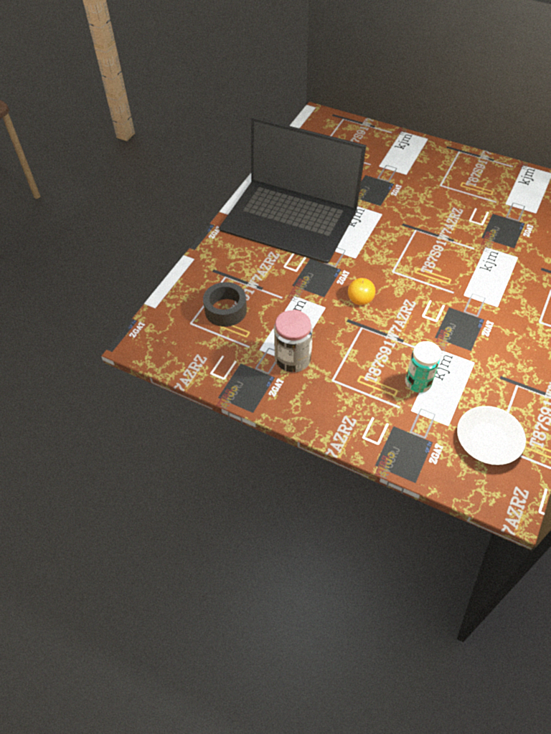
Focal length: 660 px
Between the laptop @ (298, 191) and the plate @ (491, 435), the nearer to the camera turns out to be the plate.
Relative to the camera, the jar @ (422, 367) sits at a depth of 1.4 m.
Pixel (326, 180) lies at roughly 1.8 m from the camera.
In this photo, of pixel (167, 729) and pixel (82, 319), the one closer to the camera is pixel (167, 729).
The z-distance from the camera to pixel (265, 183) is 1.9 m.
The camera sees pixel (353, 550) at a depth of 2.1 m.
